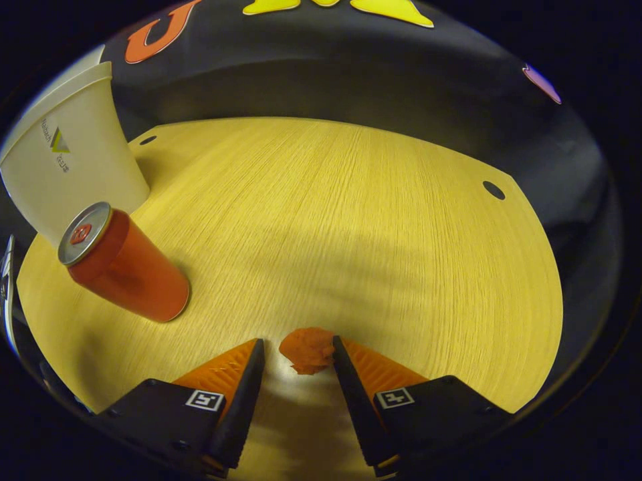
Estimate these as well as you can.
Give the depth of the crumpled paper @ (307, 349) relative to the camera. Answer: ~12.2 cm
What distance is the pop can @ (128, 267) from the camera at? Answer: ~7.7 cm
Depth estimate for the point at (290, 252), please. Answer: ~17.9 cm
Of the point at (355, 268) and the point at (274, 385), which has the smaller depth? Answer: the point at (274, 385)
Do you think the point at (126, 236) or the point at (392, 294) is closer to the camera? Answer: the point at (126, 236)
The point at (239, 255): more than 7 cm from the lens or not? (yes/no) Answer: yes
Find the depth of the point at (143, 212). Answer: ~20.1 cm
